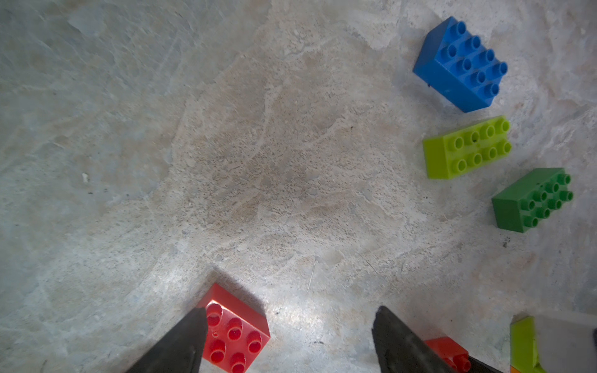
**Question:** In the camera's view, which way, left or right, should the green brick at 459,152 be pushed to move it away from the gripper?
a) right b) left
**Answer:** a) right

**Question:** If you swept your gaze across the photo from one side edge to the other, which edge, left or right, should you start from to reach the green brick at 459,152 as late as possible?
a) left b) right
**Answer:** a) left

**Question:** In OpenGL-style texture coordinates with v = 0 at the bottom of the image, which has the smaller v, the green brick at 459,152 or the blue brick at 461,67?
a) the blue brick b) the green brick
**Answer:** b) the green brick

